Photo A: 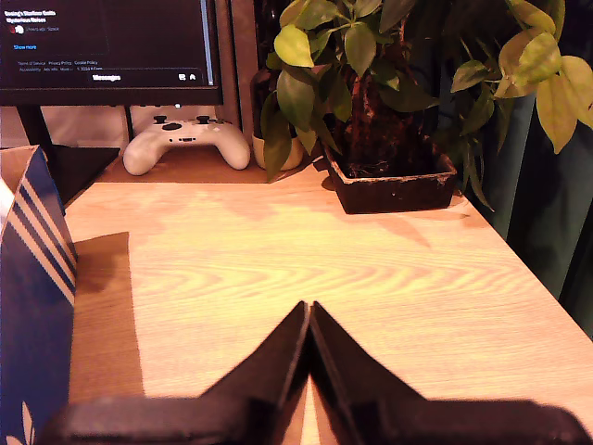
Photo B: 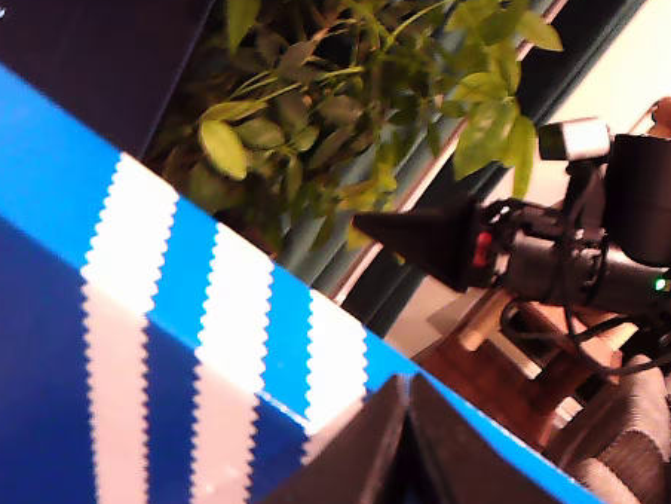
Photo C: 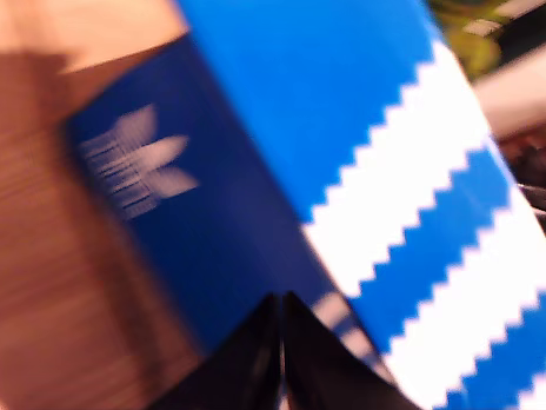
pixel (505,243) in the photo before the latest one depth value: 40.4cm.
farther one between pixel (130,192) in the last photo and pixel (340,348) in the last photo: Pixel (130,192) in the last photo.
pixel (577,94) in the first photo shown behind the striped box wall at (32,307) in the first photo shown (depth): 11.8cm.
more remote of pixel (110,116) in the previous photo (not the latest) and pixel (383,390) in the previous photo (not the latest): Pixel (110,116) in the previous photo (not the latest).
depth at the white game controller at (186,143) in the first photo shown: 55.2cm.
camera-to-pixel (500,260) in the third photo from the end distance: 37.7cm.
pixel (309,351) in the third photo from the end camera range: 11.4cm.
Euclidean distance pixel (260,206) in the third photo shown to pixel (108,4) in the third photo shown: 22.9cm.
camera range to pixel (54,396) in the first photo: 23.6cm.
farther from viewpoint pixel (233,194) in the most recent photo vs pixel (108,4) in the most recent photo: Pixel (108,4) in the most recent photo.
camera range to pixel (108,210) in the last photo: 32.9cm.
